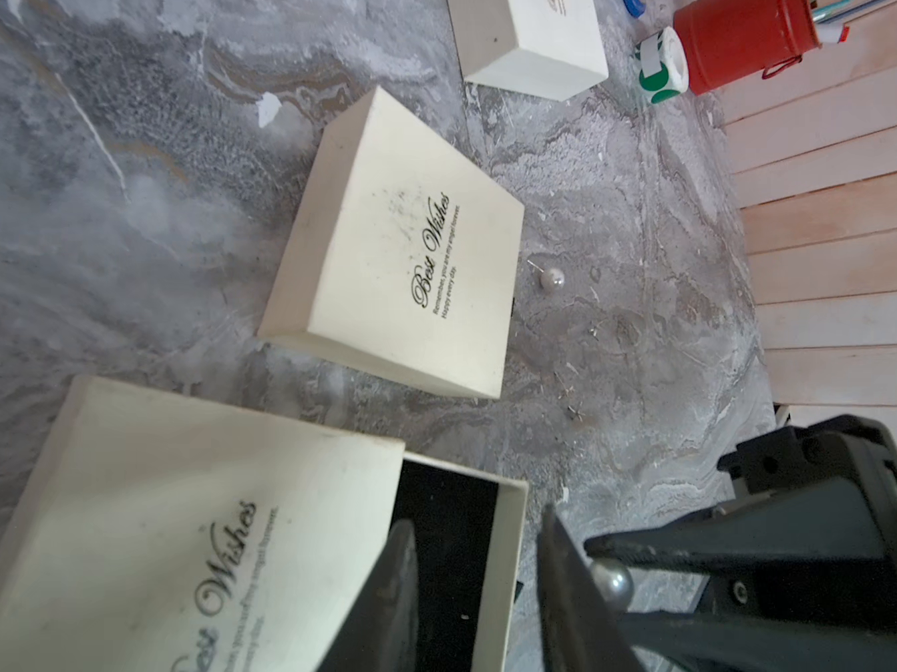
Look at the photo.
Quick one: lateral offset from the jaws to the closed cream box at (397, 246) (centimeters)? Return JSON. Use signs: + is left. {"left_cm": 2.5}
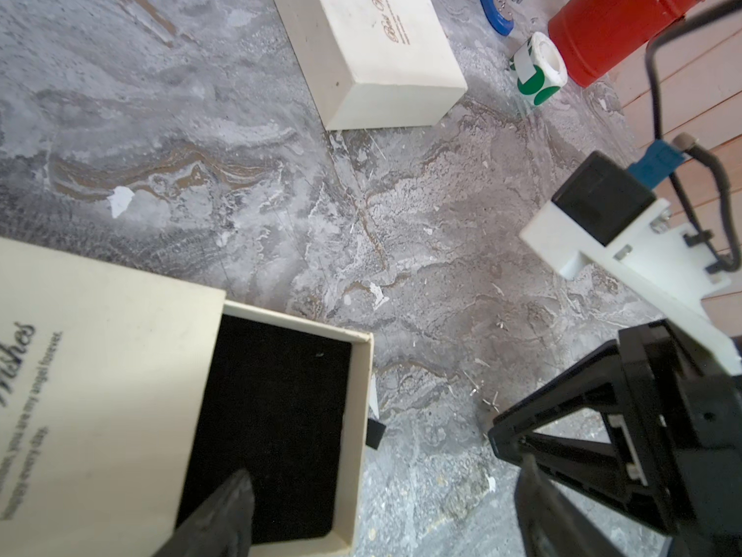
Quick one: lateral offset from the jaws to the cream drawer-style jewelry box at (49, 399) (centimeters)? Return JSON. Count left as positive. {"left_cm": 8.1}
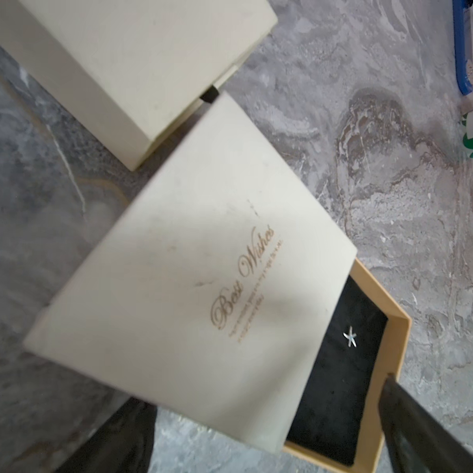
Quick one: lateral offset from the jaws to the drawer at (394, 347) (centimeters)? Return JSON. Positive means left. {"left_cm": -7.7}
